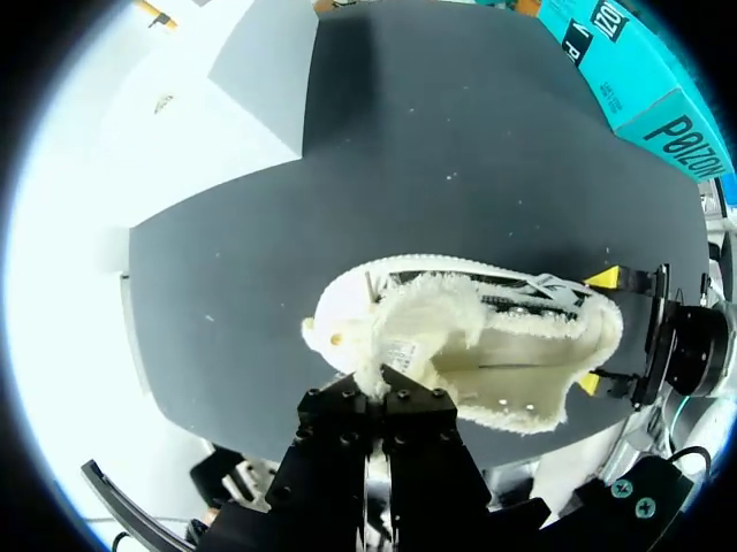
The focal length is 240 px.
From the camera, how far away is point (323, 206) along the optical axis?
0.21m

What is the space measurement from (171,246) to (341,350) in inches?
11.26

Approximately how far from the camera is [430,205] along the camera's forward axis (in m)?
0.20

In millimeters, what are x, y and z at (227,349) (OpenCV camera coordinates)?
(-171, 77, 237)

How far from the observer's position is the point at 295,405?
0.23 m

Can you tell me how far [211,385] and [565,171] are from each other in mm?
488

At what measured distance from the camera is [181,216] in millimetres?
238

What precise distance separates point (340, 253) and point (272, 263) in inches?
2.76

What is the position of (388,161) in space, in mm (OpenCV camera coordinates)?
(12, -109, 200)

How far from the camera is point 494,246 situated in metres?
0.19

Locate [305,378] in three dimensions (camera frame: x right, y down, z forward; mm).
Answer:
(-69, 96, 223)

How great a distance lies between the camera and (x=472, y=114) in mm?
184

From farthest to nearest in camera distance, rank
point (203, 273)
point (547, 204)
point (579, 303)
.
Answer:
point (203, 273)
point (547, 204)
point (579, 303)

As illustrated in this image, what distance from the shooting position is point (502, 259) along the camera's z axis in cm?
19.0

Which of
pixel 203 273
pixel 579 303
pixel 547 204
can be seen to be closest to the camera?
pixel 579 303

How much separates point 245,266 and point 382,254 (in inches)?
5.56

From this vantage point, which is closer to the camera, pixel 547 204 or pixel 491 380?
pixel 491 380

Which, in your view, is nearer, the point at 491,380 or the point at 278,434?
the point at 491,380

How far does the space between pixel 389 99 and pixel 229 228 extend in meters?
0.22

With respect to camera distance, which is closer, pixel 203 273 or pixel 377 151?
pixel 377 151

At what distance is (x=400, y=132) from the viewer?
0.643 feet

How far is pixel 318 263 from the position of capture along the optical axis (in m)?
0.21

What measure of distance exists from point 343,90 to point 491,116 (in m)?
0.16
